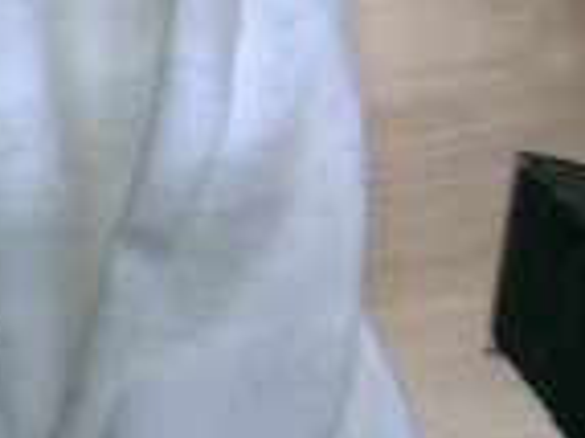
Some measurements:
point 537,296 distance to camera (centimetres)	10.2
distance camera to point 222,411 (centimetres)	12.8
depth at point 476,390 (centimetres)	17.5
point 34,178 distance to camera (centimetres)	12.7
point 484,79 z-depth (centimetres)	18.3
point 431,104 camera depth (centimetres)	18.0
